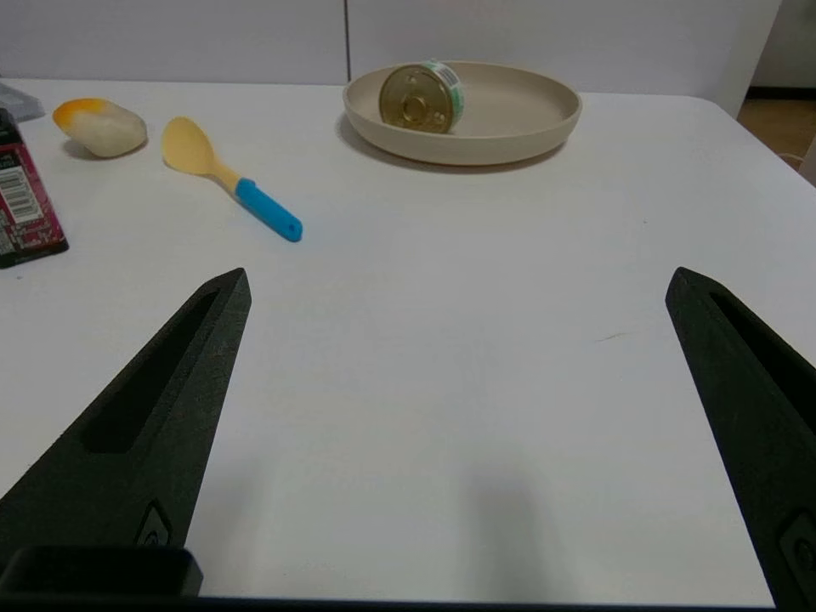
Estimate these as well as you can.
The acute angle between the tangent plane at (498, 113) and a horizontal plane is 5°.
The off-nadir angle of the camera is 52°.
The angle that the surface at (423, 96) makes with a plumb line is 3°.
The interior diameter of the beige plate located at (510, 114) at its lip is 201 mm.
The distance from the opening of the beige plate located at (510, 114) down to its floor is 26 mm.
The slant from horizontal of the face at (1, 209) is 89°.
